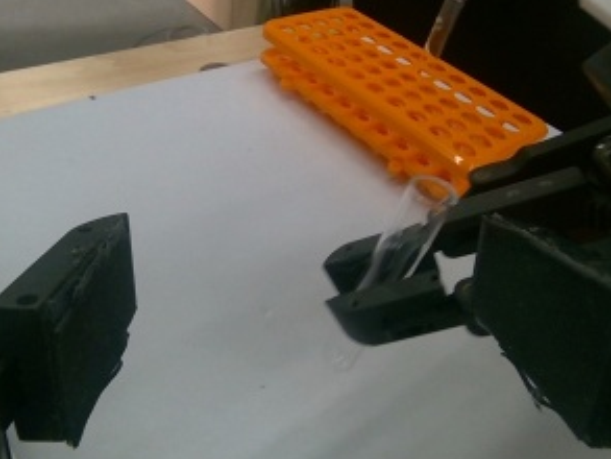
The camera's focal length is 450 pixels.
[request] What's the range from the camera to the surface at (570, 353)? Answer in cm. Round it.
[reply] 8
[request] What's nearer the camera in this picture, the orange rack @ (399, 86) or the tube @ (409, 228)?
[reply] tube
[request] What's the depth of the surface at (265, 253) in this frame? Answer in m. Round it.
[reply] 0.30
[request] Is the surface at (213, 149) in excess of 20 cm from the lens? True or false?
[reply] true
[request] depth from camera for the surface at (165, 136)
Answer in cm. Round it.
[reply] 35
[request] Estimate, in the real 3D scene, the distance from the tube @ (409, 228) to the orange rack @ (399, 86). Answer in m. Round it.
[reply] 0.26
